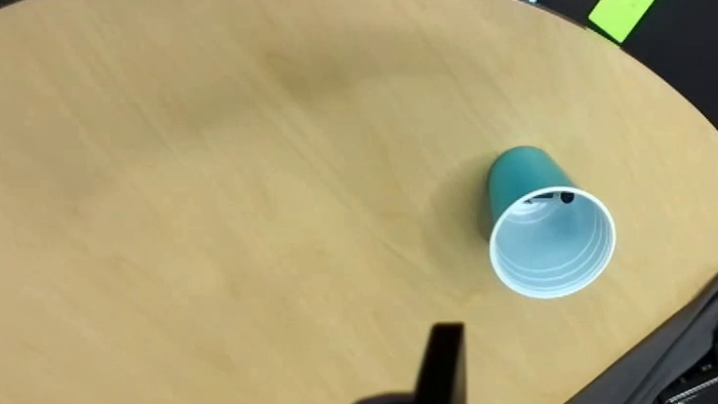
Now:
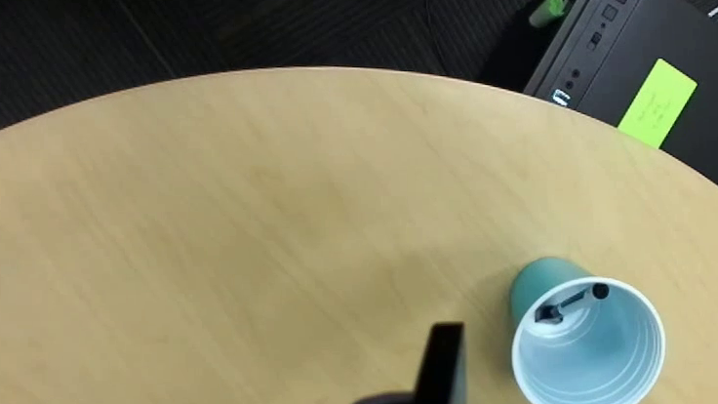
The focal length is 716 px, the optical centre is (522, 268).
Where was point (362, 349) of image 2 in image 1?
[356, 213]
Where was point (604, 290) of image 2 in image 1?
[570, 197]
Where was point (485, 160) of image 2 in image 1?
[476, 57]
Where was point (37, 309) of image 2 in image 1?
[69, 164]
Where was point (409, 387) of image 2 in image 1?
[395, 247]
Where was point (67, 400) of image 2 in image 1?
[99, 241]
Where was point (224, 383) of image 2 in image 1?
[236, 234]
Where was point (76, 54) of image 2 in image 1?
out of view
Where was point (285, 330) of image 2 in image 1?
[290, 194]
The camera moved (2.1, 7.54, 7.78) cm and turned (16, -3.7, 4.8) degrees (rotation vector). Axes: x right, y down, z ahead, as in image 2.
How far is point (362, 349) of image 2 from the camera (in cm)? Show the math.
Same point in image 1: (356, 213)
Lens distortion: small
With the camera's turn undone = (356, 213) rotated by (-16, 3.7, -4.8) degrees = (406, 427)
Parallax in y = 427 − 349 = 78 px
Pixels from centre = 427 − 268 = 159 px
Depth = (focal length × move down − pixels from centre × move ahead) / parallax = (716 × 7.54 − 159 × 7.78) / 78 = (5398.64 − 1237.02) / 78 = 4161.62 / 78 = 53.4 cm
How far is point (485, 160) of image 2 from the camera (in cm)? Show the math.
Same point in image 1: (476, 57)
Lens distortion: small
With the camera's turn undone = (476, 57) rotated by (-16, 3.7, -4.8) degrees = (515, 265)
Parallax in y = 265 − 160 = 105 px
Pixels from centre = 265 − 268 = -3 px
Depth = (focal length × move down − pixels from centre × move ahead) / parallax = (716 × 7.54 − (-3) × 7.78) / 105 = (5398.64 − (-23.34)) / 105 = 5421.98 / 105 = 51.6 cm
